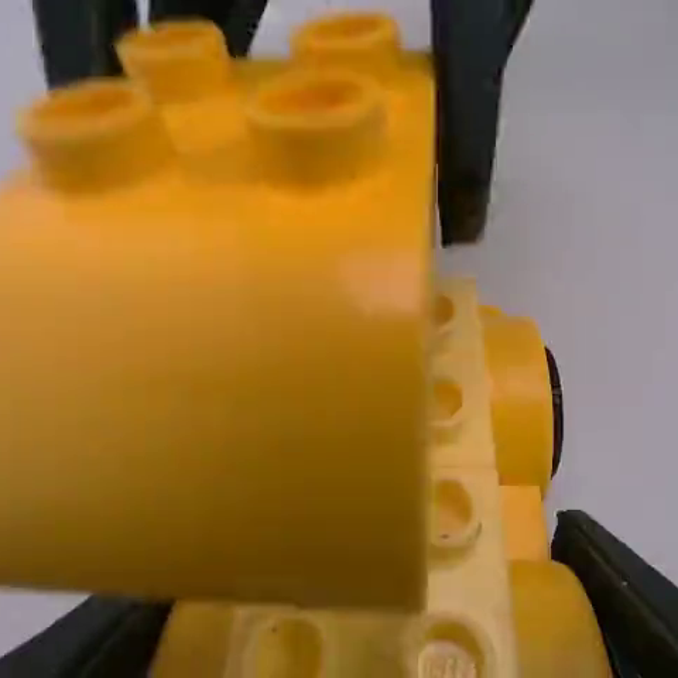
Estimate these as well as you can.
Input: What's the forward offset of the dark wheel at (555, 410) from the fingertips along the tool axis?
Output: 1.0 cm.
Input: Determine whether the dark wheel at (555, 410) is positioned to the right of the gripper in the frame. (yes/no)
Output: Yes.
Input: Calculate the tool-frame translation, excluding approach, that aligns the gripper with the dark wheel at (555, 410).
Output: Right 2.9 cm, up 2.1 cm.
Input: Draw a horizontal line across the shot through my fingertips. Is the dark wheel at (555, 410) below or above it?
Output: Above.
